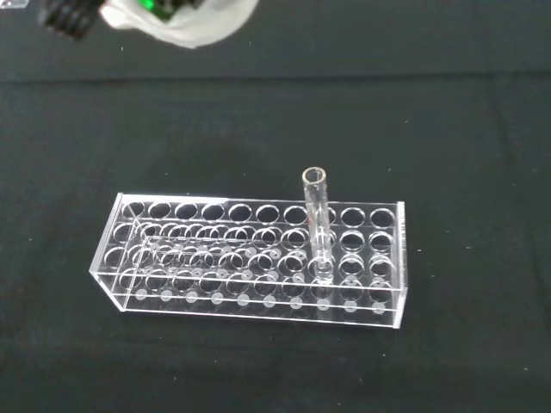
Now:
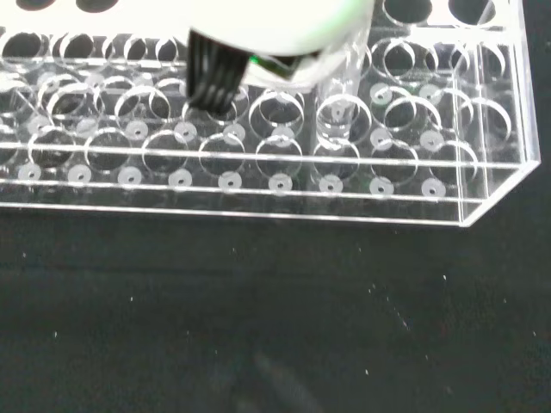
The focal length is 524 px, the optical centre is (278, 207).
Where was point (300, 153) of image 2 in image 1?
[308, 286]
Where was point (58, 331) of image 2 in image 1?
[177, 377]
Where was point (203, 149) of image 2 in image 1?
[256, 280]
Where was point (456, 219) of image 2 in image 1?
[391, 324]
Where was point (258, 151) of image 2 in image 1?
[284, 281]
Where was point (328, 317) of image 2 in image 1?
[319, 375]
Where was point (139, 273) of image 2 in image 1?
[220, 348]
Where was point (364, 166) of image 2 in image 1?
[342, 294]
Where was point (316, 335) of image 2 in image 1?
[312, 384]
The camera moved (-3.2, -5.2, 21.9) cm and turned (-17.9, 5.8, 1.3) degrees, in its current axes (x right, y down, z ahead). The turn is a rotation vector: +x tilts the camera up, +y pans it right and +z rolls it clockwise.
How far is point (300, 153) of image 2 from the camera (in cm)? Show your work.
In image 1: (308, 286)
Lens distortion: small
Corrected for the turn = (308, 286) rotated by (17.9, -5.8, -1.3) degrees = (254, 121)
Parallax in x = 254 - 300 = -46 px
Pixels from centre = 254 - 278 = -24 px
Depth = (focal length × move right - pixels from centre × move ahead) / parallax = (524 × (-3.2) - (-24) × 21.9) / (-46) = (-1676.8 - (-525.6)) / (-46) = -1151.2 / (-46) = 25.0 cm
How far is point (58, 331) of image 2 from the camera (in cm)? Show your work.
In image 1: (177, 377)
Lens distortion: small
Corrected for the turn = (177, 377) rotated by (17.9, -5.8, -1.3) degrees = (129, 212)
Parallax in y = 212 - 331 = -119 px
Pixels from centre = 212 - 207 = 5 px
Depth = (focal length × move down - pixels from centre × move ahead) / parallax = (524 × (-5.2) - 5 × 21.9) / (-119) = (-2724.8 - 109.5) / (-119) = -2834.3 / (-119) = 23.8 cm
